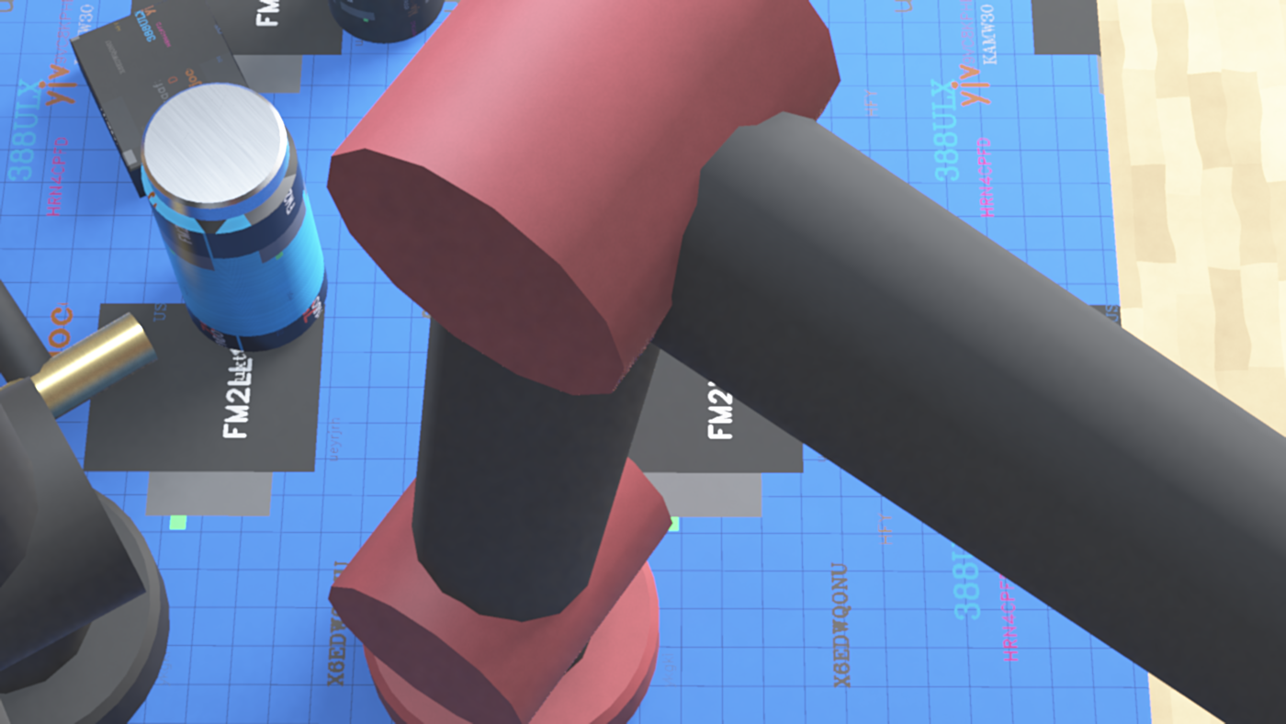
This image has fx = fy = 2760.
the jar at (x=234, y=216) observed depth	4.1 feet
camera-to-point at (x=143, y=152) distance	4.1 feet
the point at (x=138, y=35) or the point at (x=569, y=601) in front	The point at (x=569, y=601)
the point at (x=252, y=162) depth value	4.1 feet
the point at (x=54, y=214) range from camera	4.6 feet
